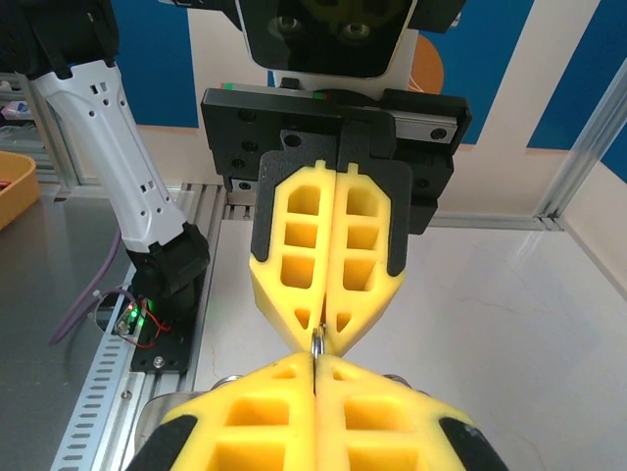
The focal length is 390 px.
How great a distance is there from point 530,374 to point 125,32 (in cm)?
77.9

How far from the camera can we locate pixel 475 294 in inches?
24.91

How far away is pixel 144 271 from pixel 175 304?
0.072 m

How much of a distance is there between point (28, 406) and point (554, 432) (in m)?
0.625

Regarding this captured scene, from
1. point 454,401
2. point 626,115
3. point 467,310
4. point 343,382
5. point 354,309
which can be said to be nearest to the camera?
point 343,382

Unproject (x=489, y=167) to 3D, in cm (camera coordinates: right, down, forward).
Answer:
(37.3, -14.3, 80.4)

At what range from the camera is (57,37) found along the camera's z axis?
31.5cm

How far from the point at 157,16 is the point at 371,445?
26.63 inches

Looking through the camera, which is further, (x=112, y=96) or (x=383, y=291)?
(x=112, y=96)

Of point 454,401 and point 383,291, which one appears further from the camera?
point 454,401

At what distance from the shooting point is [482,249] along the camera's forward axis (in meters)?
0.722

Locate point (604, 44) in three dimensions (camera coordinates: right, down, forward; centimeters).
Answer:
(49.8, -32.3, 64.8)

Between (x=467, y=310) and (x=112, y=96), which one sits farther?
(x=467, y=310)

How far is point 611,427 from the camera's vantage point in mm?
485

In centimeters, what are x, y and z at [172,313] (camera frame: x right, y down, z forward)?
(-18.1, 10.2, 50.2)

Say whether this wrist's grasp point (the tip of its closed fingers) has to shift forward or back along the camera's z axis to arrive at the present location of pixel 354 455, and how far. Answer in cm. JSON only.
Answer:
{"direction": "back", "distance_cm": 3.7}

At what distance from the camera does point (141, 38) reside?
1.952ft

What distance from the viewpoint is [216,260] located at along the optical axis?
0.635 m

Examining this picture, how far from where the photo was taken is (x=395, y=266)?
0.407 ft

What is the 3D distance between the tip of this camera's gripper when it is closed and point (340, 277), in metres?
0.036

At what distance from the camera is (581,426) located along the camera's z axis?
481 millimetres

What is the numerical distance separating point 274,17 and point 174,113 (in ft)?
2.095

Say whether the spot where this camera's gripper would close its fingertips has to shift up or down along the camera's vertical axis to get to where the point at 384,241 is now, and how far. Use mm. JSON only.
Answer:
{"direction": "up", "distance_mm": 32}

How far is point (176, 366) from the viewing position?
48.0 cm

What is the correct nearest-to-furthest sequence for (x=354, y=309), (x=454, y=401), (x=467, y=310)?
(x=354, y=309), (x=454, y=401), (x=467, y=310)

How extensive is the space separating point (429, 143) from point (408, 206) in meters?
0.041

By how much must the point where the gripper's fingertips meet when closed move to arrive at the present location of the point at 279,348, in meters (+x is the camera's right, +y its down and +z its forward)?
(-0.045, 0.120, 0.429)
